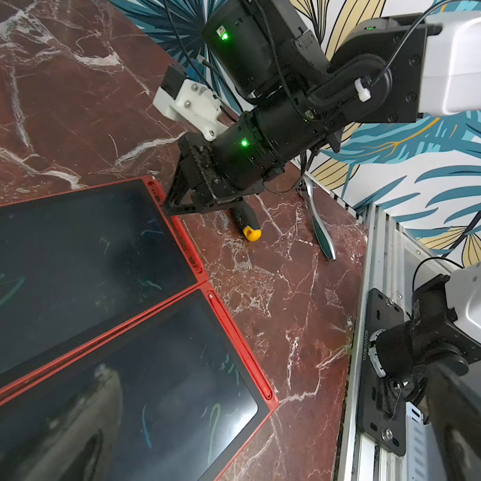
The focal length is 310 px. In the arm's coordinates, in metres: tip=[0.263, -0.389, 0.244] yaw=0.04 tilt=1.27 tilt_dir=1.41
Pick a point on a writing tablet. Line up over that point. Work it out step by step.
Writing tablet: at (9, 284)
Going straight down, the gripper lands at: (115, 454)
Offset right in the image ≈ -0.116 m
Offset up in the image ≈ 0.100 m
Image right, in the arm's axes = (cos(yaw), sin(yaw)) = (cos(0.04), sin(0.04)) = (0.999, 0.040)
Image up, in the arm's axes = (-sin(yaw), cos(yaw)) = (-0.040, 0.999)
Move = offset right × image right + offset up × image up = -0.116 × (0.999, 0.040) + 0.100 × (-0.040, 0.999) = (-0.120, 0.095) m
New position = tip + move = (0.263, -0.389) + (-0.120, 0.095) = (0.143, -0.294) m
Length of the move = √((-0.120)² + 0.095²) = 0.153 m
Lined up to begin with (within 0.02 m)? 0.153 ≥ 0.02, so no
